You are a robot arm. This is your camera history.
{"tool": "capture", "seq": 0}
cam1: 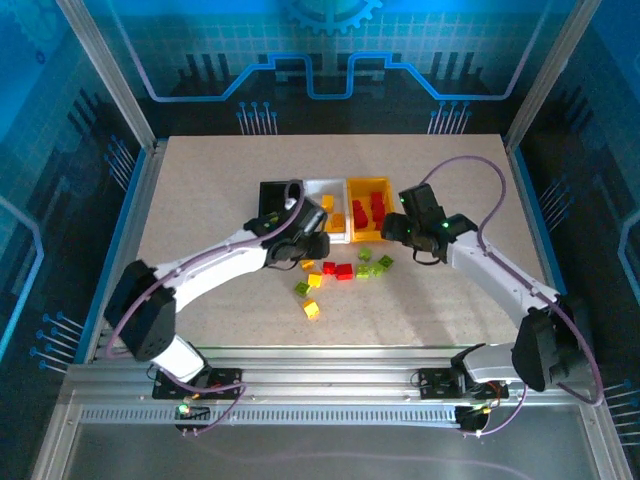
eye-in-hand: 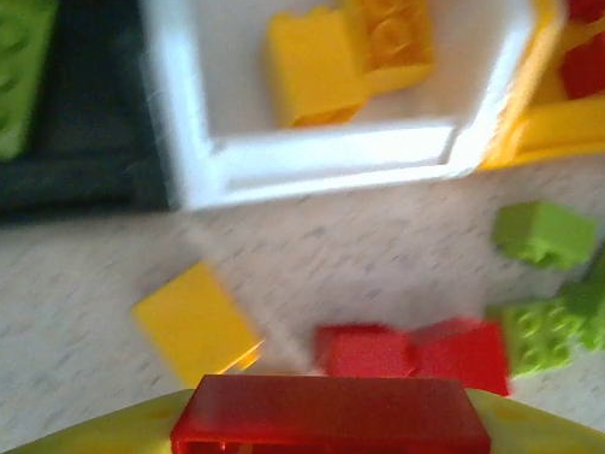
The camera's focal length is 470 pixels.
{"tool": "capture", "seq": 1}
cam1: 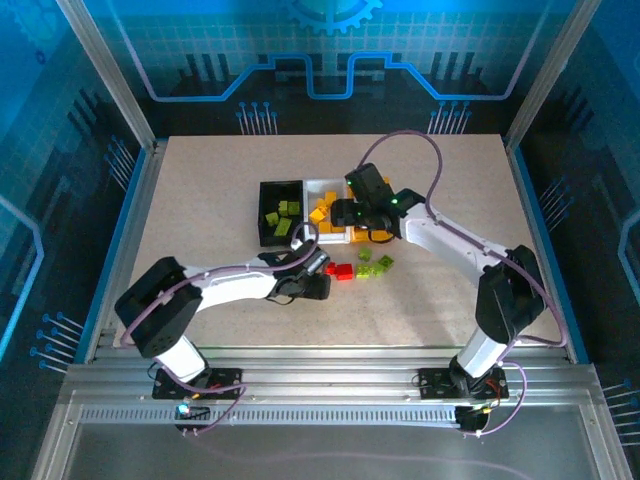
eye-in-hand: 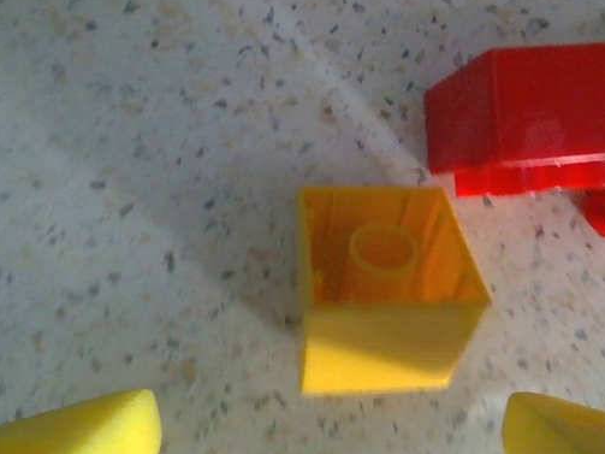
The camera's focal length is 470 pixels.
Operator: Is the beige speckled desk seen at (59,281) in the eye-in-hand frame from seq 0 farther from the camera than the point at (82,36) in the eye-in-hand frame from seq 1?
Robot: Yes
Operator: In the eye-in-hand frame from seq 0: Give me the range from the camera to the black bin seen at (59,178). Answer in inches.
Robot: 6.2 inches
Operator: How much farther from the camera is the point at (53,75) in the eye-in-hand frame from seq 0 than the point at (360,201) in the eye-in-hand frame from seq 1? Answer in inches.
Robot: 4.0 inches
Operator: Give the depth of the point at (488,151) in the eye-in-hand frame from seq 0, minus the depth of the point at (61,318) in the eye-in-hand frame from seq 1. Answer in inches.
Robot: 3.4 inches
